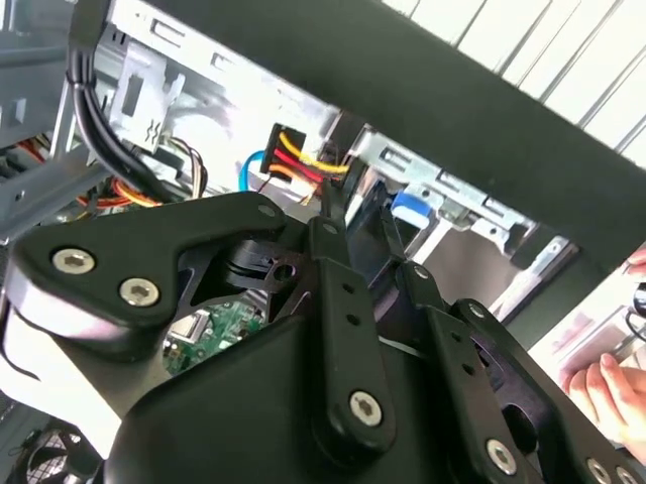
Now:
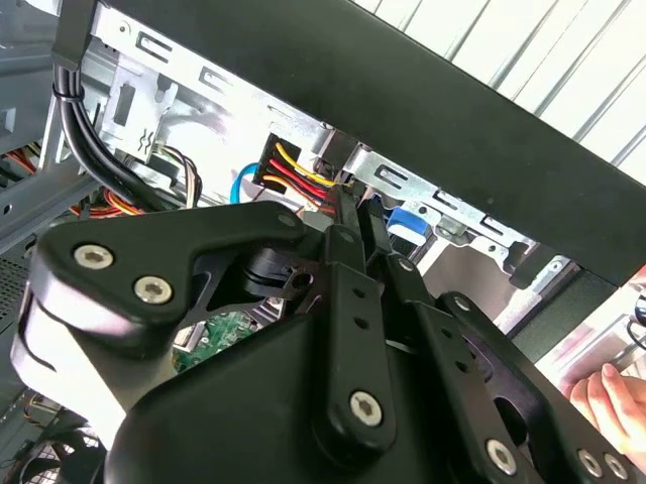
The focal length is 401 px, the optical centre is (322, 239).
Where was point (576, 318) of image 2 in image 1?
[575, 298]
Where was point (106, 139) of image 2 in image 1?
[114, 129]
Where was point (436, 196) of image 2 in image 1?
[439, 178]
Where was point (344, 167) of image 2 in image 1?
[350, 151]
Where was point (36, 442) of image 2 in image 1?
[43, 431]
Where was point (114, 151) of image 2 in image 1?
[122, 141]
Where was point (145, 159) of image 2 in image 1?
[152, 150]
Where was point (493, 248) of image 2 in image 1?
[494, 231]
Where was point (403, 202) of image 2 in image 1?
[406, 185]
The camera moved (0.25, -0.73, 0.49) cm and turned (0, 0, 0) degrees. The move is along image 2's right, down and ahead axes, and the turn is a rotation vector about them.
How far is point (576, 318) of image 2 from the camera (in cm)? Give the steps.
Same point in image 1: (575, 298)
Lens distortion: small
Corrected for the turn = (575, 298) rotated by (0, 0, 0) degrees = (575, 298)
Disparity in y = 298 − 318 = -20 px
Pixels from centre = 298 − 239 = 59 px
Depth = (focal length × move down − pixels from centre × move ahead) / disparity = (401 × (-0.73) − 59 × 0.49) / (-20) = (-292.73 − 28.91) / (-20) = -321.64 / (-20) = 16.1 cm
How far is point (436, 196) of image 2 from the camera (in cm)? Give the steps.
Same point in image 1: (439, 178)
Lens distortion: small
Corrected for the turn = (439, 178) rotated by (0, 0, 0) degrees = (439, 178)
Disparity in y = 178 − 196 = -18 px
Pixels from centre = 178 − 239 = -61 px
Depth = (focal length × move down − pixels from centre × move ahead) / disparity = (401 × (-0.73) − (-61) × 0.49) / (-18) = (-292.73 − (-29.89)) / (-18) = -262.84 / (-18) = 14.6 cm
